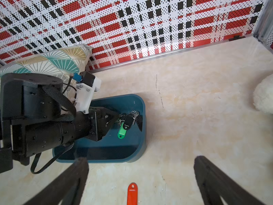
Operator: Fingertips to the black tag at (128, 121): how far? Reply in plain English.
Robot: Right now, the black tag at (128, 121) is 25.3 centimetres from the gripper tips.
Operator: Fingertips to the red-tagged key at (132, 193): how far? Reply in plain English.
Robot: Right now, the red-tagged key at (132, 193) is 20.4 centimetres from the gripper tips.
